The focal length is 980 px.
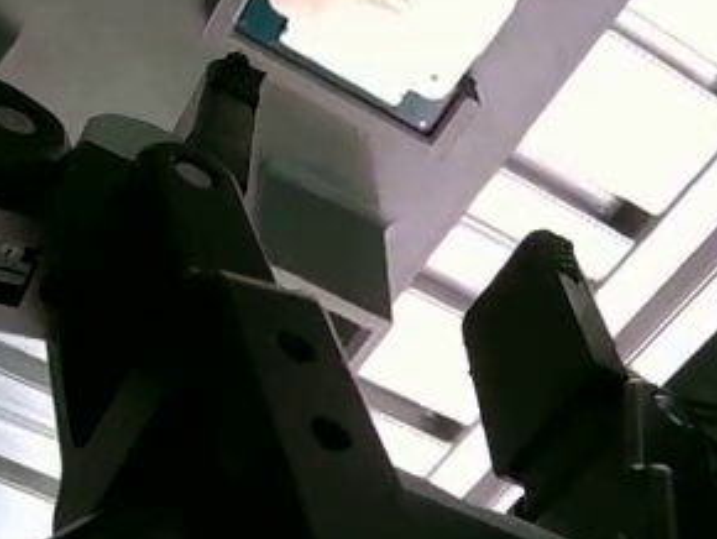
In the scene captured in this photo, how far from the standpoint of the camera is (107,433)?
3.93 inches

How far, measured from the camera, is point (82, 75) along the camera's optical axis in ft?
0.694

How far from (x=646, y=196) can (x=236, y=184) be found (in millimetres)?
150

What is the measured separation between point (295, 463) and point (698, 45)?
17.8 cm

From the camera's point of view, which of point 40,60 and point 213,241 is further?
point 40,60

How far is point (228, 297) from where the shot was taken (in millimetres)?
91

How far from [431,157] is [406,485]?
135mm

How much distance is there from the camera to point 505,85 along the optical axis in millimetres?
217

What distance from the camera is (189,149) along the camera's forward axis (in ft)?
0.388

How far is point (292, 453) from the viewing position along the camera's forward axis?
76 mm

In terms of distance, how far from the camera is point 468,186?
231mm

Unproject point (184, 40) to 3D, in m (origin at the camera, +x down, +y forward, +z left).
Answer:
(-0.049, 0.208, 0.038)

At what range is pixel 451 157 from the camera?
8.90 inches

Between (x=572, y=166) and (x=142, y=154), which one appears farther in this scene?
(x=572, y=166)

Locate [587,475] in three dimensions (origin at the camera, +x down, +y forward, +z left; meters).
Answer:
(0.024, 0.115, -0.026)

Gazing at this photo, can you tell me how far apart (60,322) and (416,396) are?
0.176m

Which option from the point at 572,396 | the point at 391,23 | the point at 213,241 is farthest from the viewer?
the point at 391,23

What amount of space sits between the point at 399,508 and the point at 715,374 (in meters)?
1.331

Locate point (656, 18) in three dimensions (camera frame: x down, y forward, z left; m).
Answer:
(-0.055, 0.217, -0.065)

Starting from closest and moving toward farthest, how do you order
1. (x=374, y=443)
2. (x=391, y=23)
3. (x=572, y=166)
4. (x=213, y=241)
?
1. (x=374, y=443)
2. (x=213, y=241)
3. (x=391, y=23)
4. (x=572, y=166)

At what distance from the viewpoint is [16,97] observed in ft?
0.361

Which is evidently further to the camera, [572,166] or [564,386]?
[572,166]

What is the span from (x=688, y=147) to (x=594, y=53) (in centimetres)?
3.4
